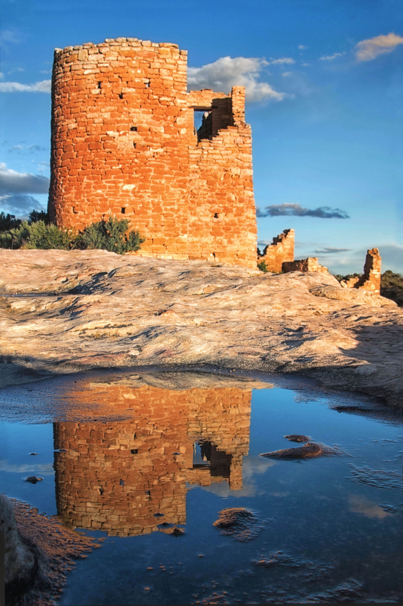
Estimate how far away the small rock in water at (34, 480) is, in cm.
227.5
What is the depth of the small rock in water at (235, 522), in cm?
193.6
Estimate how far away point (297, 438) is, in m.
2.918
